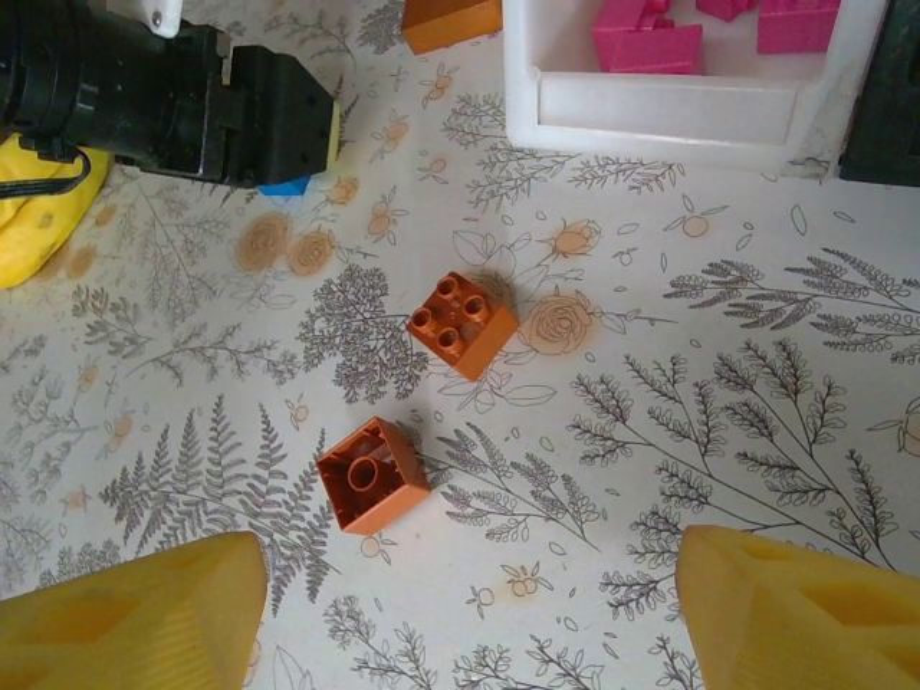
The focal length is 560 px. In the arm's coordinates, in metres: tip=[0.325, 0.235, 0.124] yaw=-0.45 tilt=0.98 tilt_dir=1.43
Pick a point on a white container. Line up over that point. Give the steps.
White container: pixel (765, 114)
Going straight down, the gripper lands at: (607, 591)
Offset right in the image ≈ 0.079 m
Offset up in the image ≈ 0.136 m
Image right, in the arm's axes = (cos(yaw), sin(yaw)) = (cos(-0.45), sin(-0.45)) = (0.900, -0.435)
Image up, in the arm's axes = (-sin(yaw), cos(yaw)) = (0.435, 0.900)
Move = offset right · image right + offset up · image up = 0.079 · (0.900, -0.435) + 0.136 · (0.435, 0.900) = (0.130, 0.088) m
Target = tip + move = (0.325, 0.235) + (0.130, 0.088) = (0.455, 0.323) m
Length of the move = √(0.130² + 0.088²) = 0.157 m
Lined up before moving (within 0.02 m)? 0.157 ≥ 0.02, so no
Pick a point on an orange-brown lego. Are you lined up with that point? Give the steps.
Orange-brown lego: pixel (462, 324)
Going straight down, the gripper lands at: (607, 591)
Offset right in the image ≈ -0.039 m
Offset up in the image ≈ 0.097 m
Image right, in the arm's axes = (cos(yaw), sin(yaw)) = (cos(-0.45), sin(-0.45)) = (0.900, -0.435)
Image up, in the arm's axes = (-sin(yaw), cos(yaw)) = (0.435, 0.900)
Move = offset right · image right + offset up · image up = -0.039 · (0.900, -0.435) + 0.097 · (0.435, 0.900) = (0.007, 0.104) m
Target = tip + move = (0.325, 0.235) + (0.007, 0.104) = (0.332, 0.339) m
Length of the move = √(0.007² + 0.104²) = 0.104 m
Lined up (within 0.02 m)? 0.104 ≥ 0.02, so no
